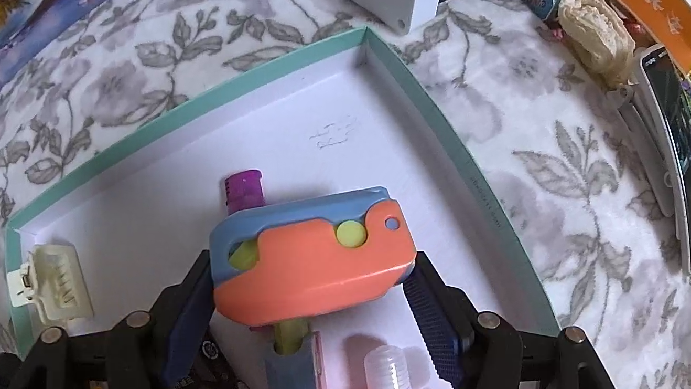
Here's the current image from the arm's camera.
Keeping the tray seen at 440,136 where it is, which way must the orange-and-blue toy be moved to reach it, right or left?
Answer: right
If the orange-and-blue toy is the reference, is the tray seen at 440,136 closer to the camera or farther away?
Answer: farther
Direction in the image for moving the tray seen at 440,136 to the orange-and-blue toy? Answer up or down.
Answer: down
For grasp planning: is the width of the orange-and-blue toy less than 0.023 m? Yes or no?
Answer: No.
